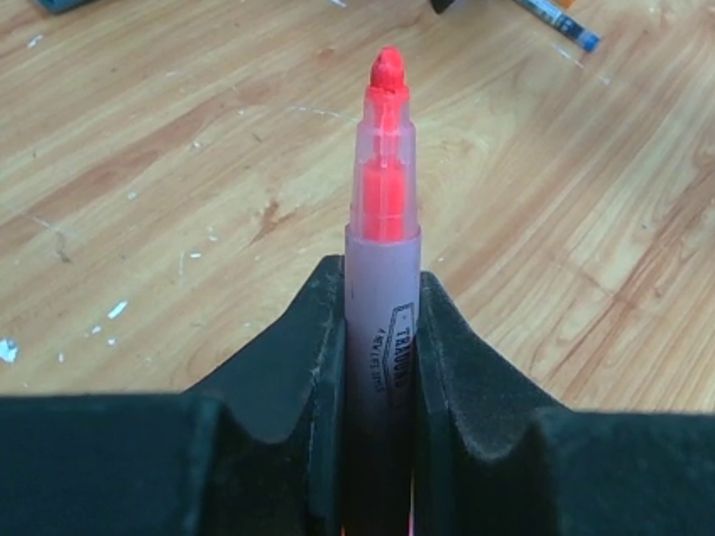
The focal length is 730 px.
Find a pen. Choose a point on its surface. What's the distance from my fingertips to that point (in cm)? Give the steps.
Where the fingertips would meet: at (383, 283), depth: about 14.9 cm
Pen: at (381, 235), depth: about 9.9 cm
Forward = object depth - fingertip depth = 9.9 - 14.9 = -5.0 cm
Right of the fingertips: about 0.0 cm
Down from the fingertips: about -1.3 cm
Total distance = sqrt(forward^2 + right^2 + down^2) = sqrt((-5.0)^2 + 0.0^2 + (-1.3)^2) = 5.2 cm
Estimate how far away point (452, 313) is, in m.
0.112
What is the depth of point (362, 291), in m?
0.102
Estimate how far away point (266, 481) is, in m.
0.046
